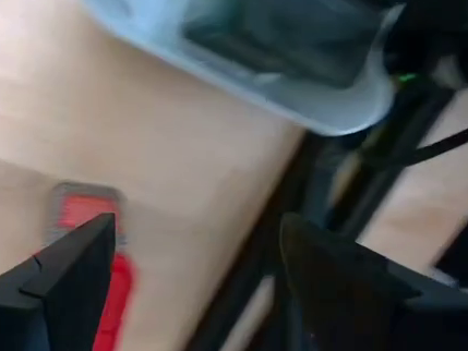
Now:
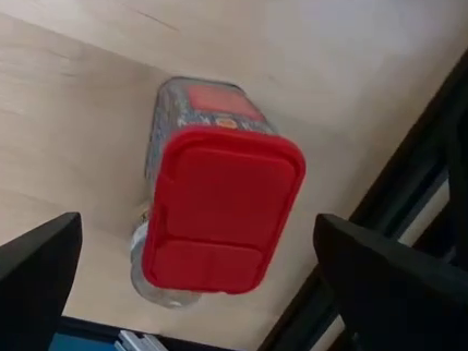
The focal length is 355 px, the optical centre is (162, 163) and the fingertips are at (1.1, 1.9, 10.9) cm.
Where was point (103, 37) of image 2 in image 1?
[2, 152]
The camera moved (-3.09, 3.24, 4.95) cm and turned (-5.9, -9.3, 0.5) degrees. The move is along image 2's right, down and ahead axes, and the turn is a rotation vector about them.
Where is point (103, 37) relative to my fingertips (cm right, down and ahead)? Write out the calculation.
Match in image 1: (2, 152)
Lens distortion: small
Corrected for the turn = (2, 152) rotated by (5.9, 9.3, -0.5) degrees = (66, 118)
Shift in y = 118 - 37 = 81 px
Pixels from centre = 118 - 163 = -45 px
Depth = (focal length * move down - pixels from centre * move ahead) / shift = (355 * 3.24 - (-45) * 4.95) / 81 = (1150.2 - (-222.75)) / 81 = 1372.95 / 81 = 16.9 cm
Right of the camera = (x - centre x) * depth / focal length = (103 - 162) * 16.9 / 355 = -2.8 cm
Down from the camera = (y - centre y) * depth / focal length = (37 - 163) * 16.9 / 355 = -6.0 cm
Offset = (right, down, depth) - fingertips = (-2.8, -6.0, 16.9) - (1.1, 1.9, 10.9) = (-3.9, -7.9, 6.0) cm
If I closed now, would that point be between the fingertips? no
